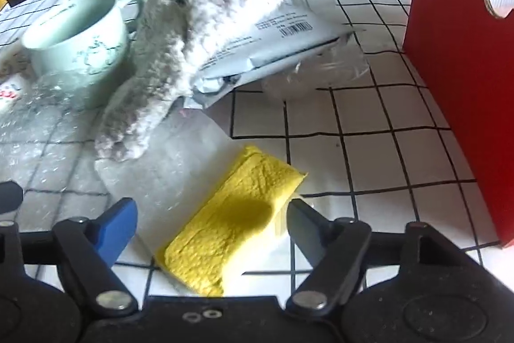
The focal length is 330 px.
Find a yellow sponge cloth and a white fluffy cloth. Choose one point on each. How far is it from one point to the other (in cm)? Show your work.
Yellow sponge cloth: at (238, 224), depth ≈ 15.9 cm
White fluffy cloth: at (176, 36), depth ≈ 20.3 cm
Difference in the image plane ≈ 11.0 cm
Depth difference = 20.3 − 15.9 = 4.4 cm
Straight-line distance = √(difference in the image plane² + depth difference²) = √(11.0² + 4.4²) = 11.8 cm
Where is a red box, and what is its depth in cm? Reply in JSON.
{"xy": [489, 52], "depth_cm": 14.0}
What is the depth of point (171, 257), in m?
0.151
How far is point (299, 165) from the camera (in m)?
0.196
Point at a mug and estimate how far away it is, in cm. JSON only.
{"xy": [82, 35], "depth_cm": 20.8}
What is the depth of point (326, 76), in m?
0.224
